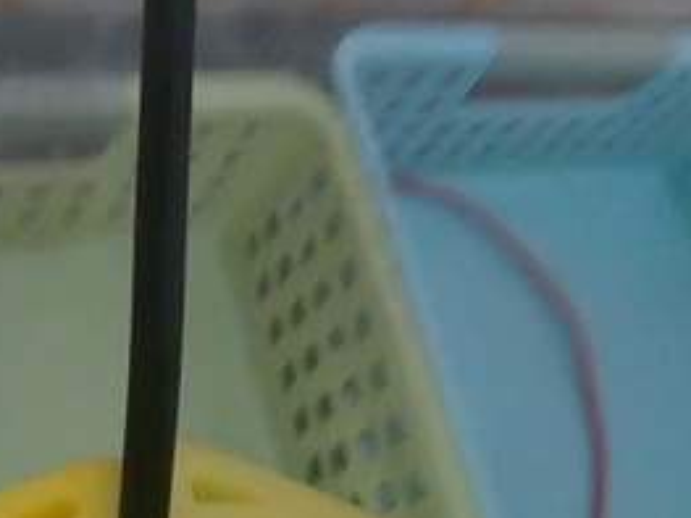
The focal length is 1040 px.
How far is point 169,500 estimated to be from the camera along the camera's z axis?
0.073 metres

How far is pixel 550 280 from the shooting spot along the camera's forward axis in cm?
42.7

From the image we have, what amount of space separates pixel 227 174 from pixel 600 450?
172mm

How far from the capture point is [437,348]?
0.290 metres

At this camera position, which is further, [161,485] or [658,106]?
[658,106]

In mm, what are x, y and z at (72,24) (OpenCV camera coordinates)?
(-105, -90, 386)

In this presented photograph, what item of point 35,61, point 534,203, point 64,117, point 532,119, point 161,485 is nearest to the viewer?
point 161,485

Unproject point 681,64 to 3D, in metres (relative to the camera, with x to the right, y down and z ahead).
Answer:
(0.121, -0.072, 0.401)

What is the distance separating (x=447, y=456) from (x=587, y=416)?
0.466 feet

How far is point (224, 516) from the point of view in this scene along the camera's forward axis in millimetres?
79

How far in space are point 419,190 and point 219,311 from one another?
4.11 inches

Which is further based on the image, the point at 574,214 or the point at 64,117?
the point at 574,214

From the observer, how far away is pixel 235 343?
1.159 ft

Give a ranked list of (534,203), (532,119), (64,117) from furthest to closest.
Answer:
(534,203)
(532,119)
(64,117)

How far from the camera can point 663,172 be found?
0.478m

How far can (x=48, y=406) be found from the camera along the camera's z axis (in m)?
0.315

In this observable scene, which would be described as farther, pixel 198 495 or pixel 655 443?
pixel 655 443

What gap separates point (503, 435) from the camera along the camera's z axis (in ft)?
1.277

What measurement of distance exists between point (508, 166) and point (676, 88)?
6.8cm

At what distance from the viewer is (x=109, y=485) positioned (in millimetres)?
82

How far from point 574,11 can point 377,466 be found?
295 mm

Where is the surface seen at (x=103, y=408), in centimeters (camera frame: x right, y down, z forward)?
(-7.5, 4.7, 32.3)

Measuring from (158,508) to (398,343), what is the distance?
21.9 cm
